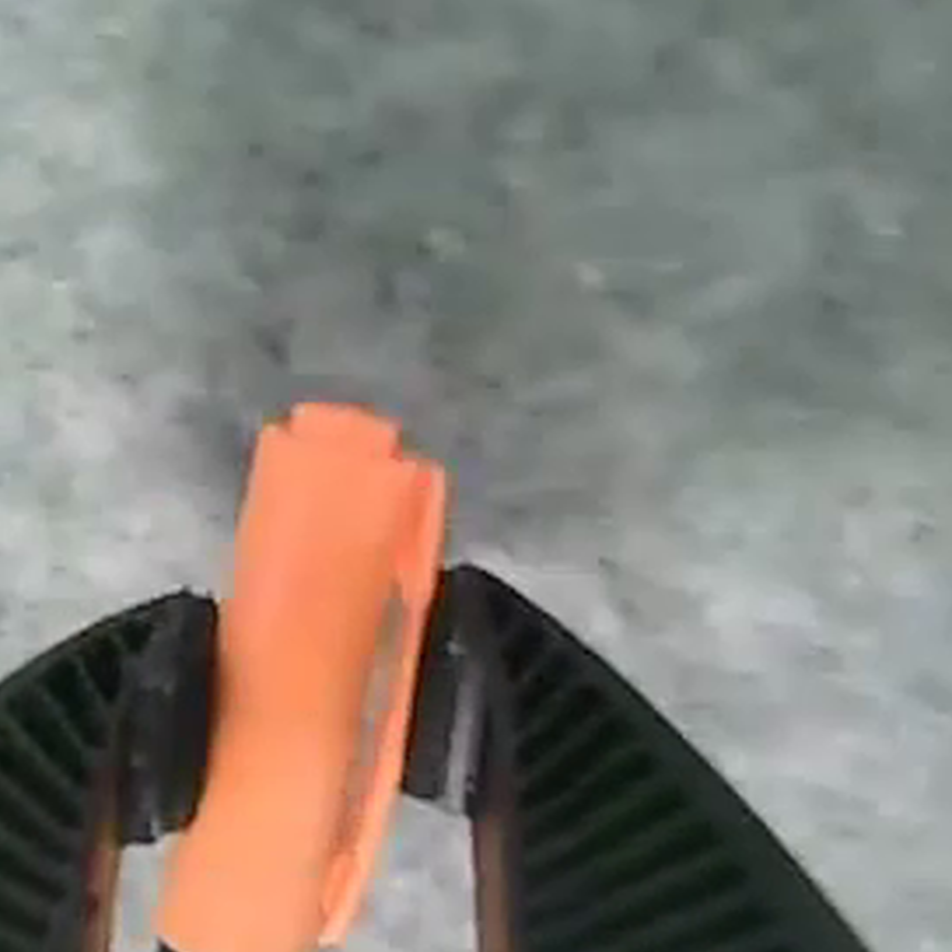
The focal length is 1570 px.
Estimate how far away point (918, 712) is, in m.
0.135
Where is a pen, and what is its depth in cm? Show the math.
Position in the image: (341, 540)
Endpoints: (201, 804), (379, 841)
Size in the image = sqrt((379 - 201)^2 + (841 - 804)^2) = 182 px
True size: about 1.5 cm
Distance = focal length * true size / size in the image = 1570 * 1.5 / 182 = 12.9 cm
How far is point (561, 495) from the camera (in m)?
0.133
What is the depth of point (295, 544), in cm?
11.9
